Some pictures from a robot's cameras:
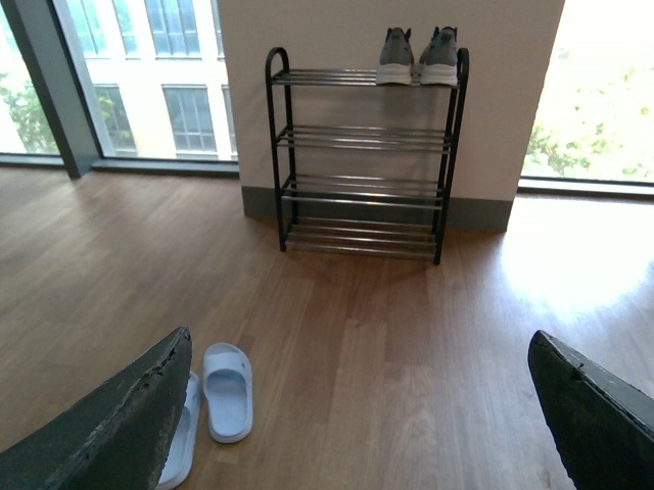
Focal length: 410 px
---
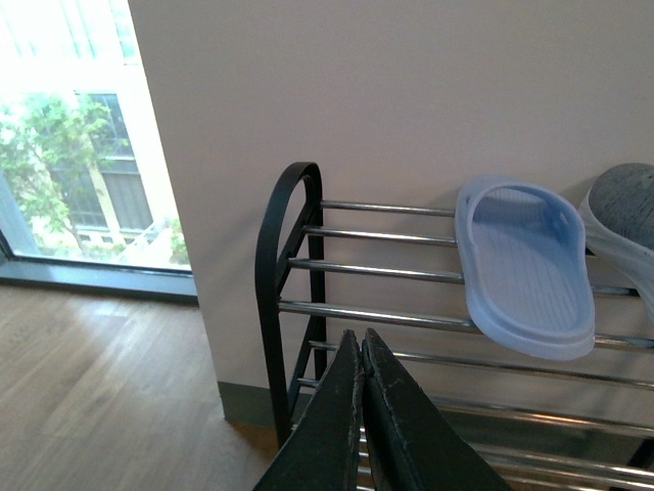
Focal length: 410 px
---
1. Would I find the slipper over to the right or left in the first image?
left
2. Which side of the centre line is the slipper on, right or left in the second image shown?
right
